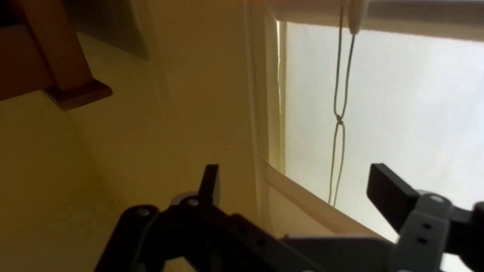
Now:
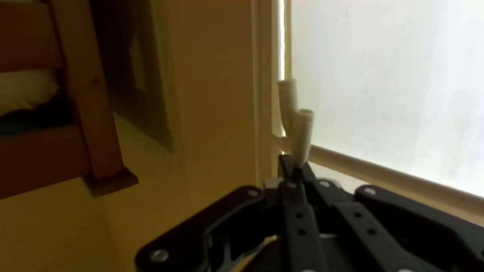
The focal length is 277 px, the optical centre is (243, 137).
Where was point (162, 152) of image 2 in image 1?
[135, 64]
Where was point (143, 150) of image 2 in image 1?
[115, 68]
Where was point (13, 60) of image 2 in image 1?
out of view
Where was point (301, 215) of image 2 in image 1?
on the gripper
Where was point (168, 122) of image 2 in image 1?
[137, 22]
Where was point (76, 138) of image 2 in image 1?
[26, 41]
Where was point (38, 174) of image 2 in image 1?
out of view
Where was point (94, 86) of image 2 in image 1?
out of view
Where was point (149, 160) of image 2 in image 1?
[123, 78]
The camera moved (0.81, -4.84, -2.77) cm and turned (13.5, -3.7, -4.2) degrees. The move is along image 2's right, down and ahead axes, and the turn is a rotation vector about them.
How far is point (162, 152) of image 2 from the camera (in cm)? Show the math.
Match in image 1: (135, 64)
Lens distortion: small
Without the rotation = (135, 64) rotated by (-13.5, 3.7, 4.2) degrees = (162, 125)
Parallax in y = 125 - 152 = -27 px
Pixels from centre = 125 - 137 = -12 px
Depth = (focal length * move down - pixels from centre * move ahead) / parallax = (277 * (-4.84) - (-12) * (-2.77)) / (-27) = (-1340.68 - 33.24) / (-27) = -1373.92 / (-27) = 50.9 cm
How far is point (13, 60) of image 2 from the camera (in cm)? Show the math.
Match in image 1: out of view, so can't triangulate
Estimated depth: about 32.9 cm
